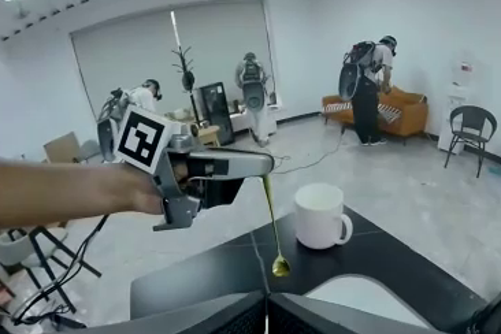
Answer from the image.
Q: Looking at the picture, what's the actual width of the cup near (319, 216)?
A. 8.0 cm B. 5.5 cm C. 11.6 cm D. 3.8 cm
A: A. 8.0 cm
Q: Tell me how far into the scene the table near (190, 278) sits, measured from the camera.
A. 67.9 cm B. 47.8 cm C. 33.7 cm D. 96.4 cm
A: C. 33.7 cm
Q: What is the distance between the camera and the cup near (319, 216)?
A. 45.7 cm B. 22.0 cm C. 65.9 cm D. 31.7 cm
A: D. 31.7 cm
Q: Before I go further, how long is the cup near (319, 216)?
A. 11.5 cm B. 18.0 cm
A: A. 11.5 cm
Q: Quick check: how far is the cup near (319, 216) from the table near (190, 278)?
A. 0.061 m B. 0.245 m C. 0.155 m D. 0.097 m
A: B. 0.245 m
